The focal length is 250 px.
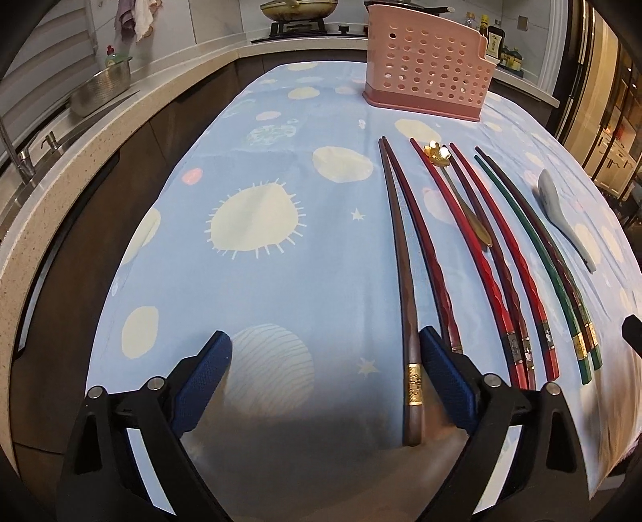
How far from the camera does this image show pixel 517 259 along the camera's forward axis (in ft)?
0.440

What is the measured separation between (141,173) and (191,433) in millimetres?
392

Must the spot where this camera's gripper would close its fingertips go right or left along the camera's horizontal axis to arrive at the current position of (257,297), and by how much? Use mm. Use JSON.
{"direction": "left", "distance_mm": 34}

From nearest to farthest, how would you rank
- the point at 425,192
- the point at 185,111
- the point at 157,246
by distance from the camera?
the point at 157,246, the point at 425,192, the point at 185,111

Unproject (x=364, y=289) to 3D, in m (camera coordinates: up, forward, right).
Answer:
(-0.015, 0.128, 0.023)

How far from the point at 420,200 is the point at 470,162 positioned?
0.103 meters

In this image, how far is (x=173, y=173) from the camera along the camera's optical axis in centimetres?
20.4

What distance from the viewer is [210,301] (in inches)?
4.92

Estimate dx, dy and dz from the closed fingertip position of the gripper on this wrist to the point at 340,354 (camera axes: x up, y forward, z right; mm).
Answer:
(-9, -21, 9)

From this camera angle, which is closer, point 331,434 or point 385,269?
point 331,434

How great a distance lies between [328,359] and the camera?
4.27 inches

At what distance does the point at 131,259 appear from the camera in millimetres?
143

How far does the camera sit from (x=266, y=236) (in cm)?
14.9

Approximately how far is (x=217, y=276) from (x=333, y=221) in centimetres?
7.8

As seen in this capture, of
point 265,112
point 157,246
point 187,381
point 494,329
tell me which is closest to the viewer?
point 187,381

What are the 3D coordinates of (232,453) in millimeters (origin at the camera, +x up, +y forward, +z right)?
(-88, 82, -41)

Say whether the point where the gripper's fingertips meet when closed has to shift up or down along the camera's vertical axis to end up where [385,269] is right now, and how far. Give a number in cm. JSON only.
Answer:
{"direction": "up", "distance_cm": 3.0}

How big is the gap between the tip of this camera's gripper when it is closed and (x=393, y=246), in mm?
63

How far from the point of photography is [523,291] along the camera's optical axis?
12.3cm

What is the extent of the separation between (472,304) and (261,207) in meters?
0.147

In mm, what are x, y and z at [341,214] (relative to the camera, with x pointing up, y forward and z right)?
(30, 158, 13)

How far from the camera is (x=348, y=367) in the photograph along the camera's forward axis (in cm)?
10.6

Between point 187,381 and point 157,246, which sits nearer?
point 187,381

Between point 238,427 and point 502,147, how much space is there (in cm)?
38.1

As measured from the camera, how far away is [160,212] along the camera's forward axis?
0.167m

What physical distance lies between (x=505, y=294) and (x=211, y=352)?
0.165 meters
